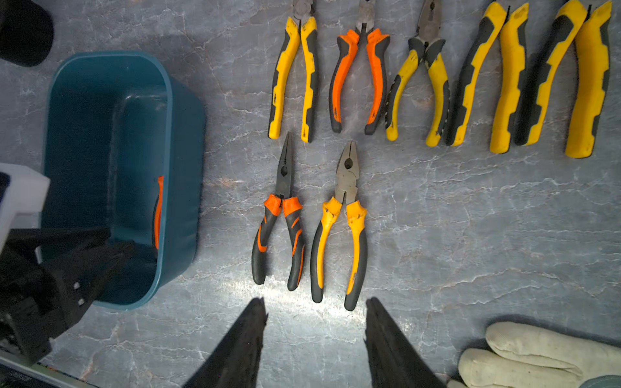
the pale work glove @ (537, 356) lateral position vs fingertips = 207 mm to the right
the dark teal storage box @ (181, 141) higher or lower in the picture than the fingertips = higher
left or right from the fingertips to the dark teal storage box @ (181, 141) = left
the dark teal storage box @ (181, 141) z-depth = 229 mm
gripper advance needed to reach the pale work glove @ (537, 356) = 53 mm
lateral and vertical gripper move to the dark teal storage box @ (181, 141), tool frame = 139 mm to the left and 27 mm up
